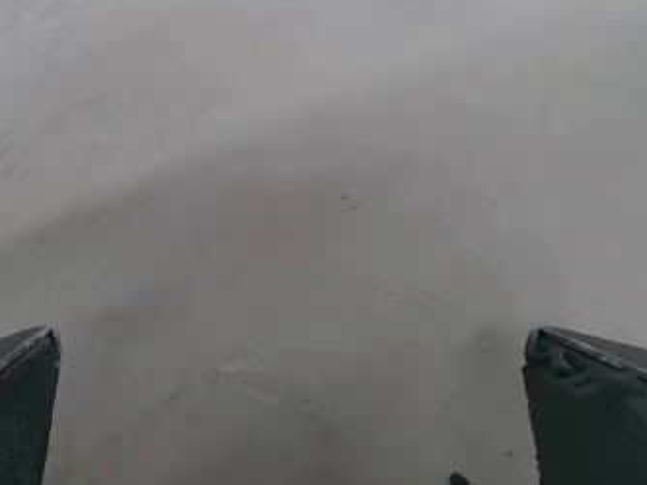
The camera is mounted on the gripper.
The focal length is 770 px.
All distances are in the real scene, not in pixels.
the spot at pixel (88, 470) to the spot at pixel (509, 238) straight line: 3.2 inches
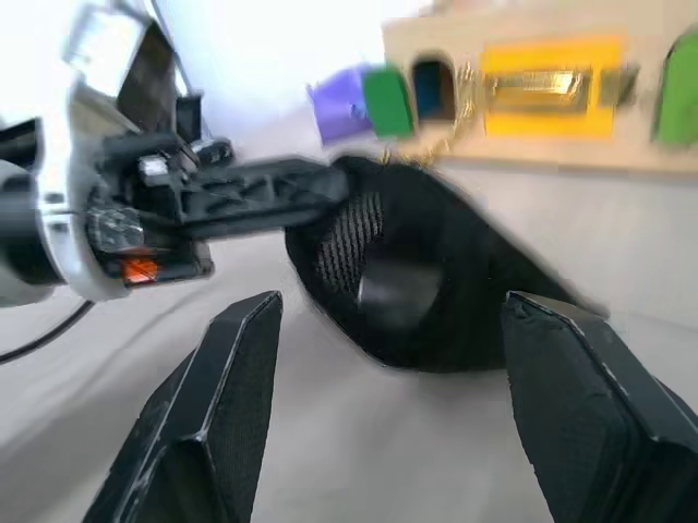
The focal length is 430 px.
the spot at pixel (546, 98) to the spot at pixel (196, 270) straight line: 12.1 inches
